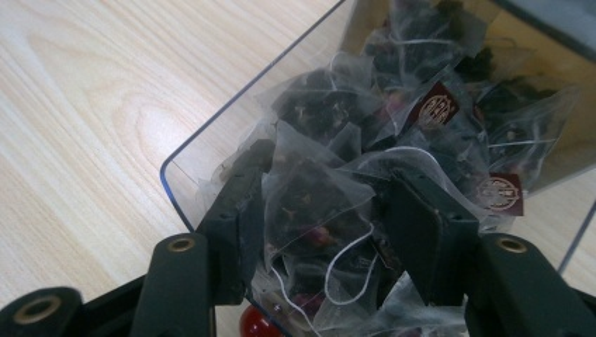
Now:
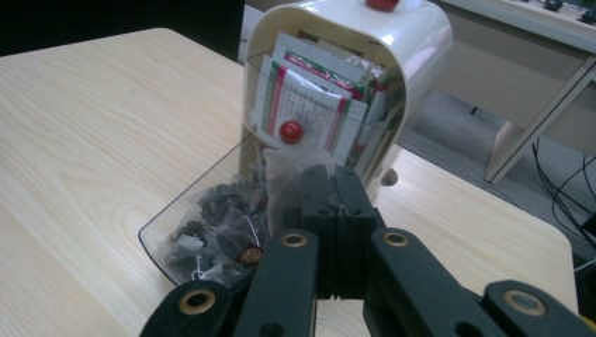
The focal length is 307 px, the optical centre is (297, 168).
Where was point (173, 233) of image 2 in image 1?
[228, 162]
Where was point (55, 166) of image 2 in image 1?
[19, 19]
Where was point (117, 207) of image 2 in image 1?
[126, 99]
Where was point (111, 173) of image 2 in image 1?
[114, 40]
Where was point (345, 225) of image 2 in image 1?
on the gripper
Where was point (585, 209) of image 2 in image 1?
out of view
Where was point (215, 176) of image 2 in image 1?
[310, 51]
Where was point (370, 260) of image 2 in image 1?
on the gripper
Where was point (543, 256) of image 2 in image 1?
out of view
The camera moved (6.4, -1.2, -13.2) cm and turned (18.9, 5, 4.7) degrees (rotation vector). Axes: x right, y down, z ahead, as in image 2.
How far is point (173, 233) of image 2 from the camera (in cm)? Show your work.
Match in image 1: (228, 162)
Lens distortion: small
Without the rotation = (228, 162) rotated by (-18.9, -5, -4.7) degrees = (199, 275)
Shift in y = 275 - 233 = 42 px
Pixels from centre = 275 - 168 = 107 px
Depth = (focal length * move down - pixels from centre * move ahead) / shift = (307 * (-1.2) - 107 * (-13.2)) / 42 = (-368.4 - (-1412.4)) / 42 = 1044 / 42 = 24.9 cm
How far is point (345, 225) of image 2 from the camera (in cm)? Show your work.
Match in image 1: it moves with the camera, so can't triangulate
Depth by eye ~ 8.2 cm
